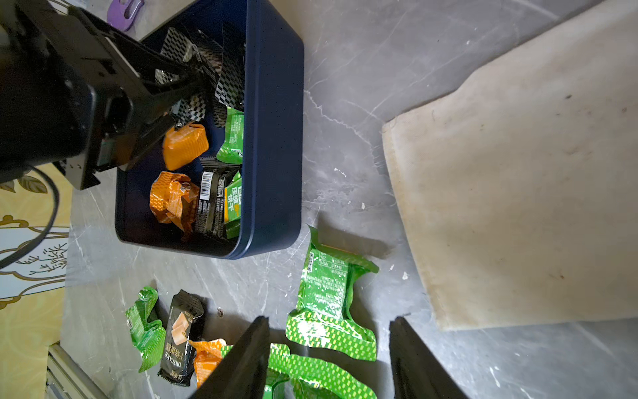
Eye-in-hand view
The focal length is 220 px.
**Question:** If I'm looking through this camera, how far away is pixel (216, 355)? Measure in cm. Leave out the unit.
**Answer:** 20.7

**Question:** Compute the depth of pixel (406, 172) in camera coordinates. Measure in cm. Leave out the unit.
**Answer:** 14.6

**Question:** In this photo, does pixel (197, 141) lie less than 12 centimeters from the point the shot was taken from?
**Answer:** No

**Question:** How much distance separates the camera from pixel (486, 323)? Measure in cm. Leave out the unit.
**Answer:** 12.4

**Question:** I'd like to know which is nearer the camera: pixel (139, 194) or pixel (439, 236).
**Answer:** pixel (439, 236)

